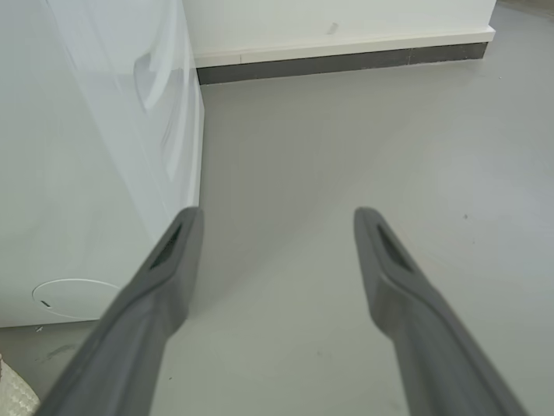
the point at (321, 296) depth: 22 inches
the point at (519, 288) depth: 22 inches
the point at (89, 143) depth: 11 inches
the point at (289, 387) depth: 19 inches
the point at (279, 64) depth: 35 inches
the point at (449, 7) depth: 32 inches
